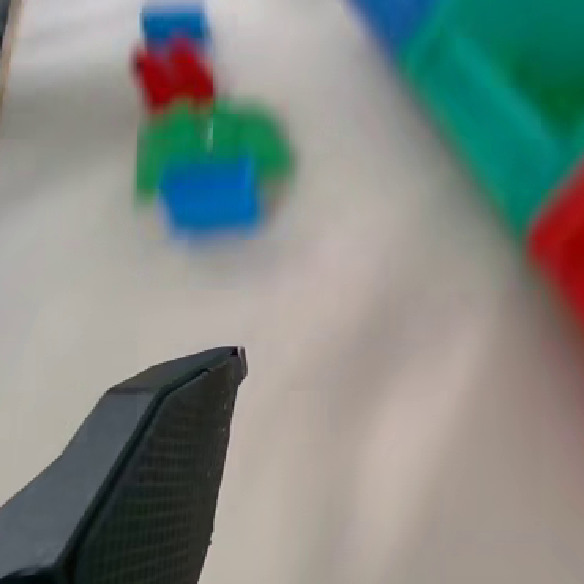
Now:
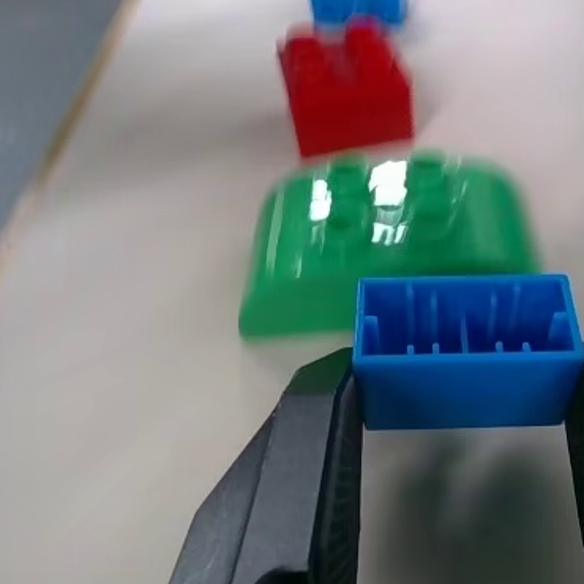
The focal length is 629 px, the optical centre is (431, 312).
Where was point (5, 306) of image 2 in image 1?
out of view
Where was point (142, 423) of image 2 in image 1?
[94, 253]
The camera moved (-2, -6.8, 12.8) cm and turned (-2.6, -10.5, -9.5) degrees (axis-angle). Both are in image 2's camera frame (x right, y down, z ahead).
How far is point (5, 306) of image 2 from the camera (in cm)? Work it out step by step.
Match in image 1: out of view, so can't triangulate
Depth by eye: about 13.1 cm
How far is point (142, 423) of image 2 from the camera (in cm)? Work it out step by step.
Match in image 1: (94, 253)
Lens distortion: small
Corrected for the turn = (94, 253) rotated by (2.6, 10.5, 9.5) degrees = (244, 187)
Shift in y = 187 - 423 = -236 px
Pixels from centre = 187 - 312 = -125 px
Depth = (focal length * move down - pixels from centre * move ahead) / shift = (629 * (-6.8) - (-125) * 12.8) / (-236) = (-4277.2 - (-1600)) / (-236) = -2677.2 / (-236) = 11.3 cm
